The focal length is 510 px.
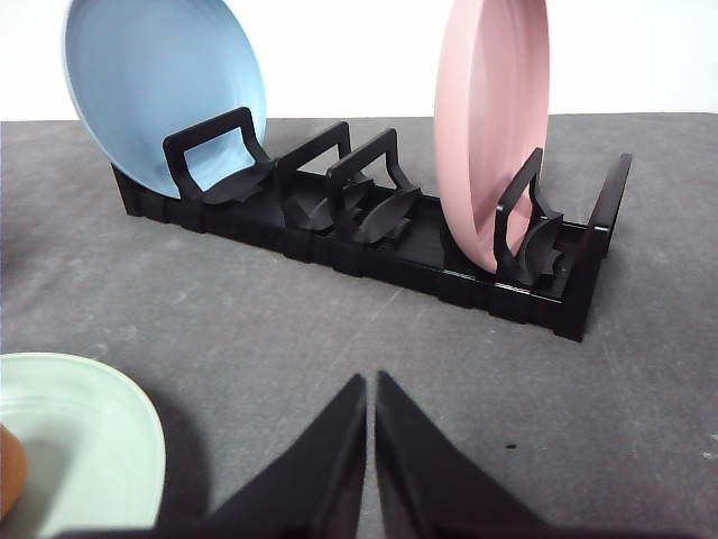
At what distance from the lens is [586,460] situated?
0.789 ft

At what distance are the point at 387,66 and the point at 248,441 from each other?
21.59 inches

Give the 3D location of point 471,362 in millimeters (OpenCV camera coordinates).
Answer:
(60, 55, 298)

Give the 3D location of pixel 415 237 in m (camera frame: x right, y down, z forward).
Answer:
(0.038, -0.025, 0.415)

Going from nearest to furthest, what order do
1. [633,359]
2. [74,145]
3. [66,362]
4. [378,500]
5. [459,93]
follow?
[378,500], [459,93], [66,362], [633,359], [74,145]

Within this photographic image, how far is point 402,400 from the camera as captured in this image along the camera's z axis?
0.358 ft

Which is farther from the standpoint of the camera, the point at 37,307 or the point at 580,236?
the point at 580,236

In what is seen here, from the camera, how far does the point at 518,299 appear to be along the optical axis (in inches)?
12.62

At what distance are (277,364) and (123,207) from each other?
0.920ft

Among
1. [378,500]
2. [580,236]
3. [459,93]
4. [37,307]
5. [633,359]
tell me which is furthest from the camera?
[580,236]

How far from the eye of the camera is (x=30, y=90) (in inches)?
28.03

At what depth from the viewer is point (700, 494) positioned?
0.736 ft

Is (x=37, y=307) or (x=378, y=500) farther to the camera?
(x=37, y=307)

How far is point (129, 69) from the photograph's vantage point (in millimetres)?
424

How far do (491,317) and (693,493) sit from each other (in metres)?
0.142

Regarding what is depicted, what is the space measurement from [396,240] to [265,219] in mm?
121

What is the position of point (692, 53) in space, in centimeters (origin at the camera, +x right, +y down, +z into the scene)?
(40.4, -26.8, 63.3)

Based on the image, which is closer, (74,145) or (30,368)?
(30,368)

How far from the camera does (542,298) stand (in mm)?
315

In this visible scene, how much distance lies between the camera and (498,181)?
1.293 ft

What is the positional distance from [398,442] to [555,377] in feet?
0.729

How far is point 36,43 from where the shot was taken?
2.223ft

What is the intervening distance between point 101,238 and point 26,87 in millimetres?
438
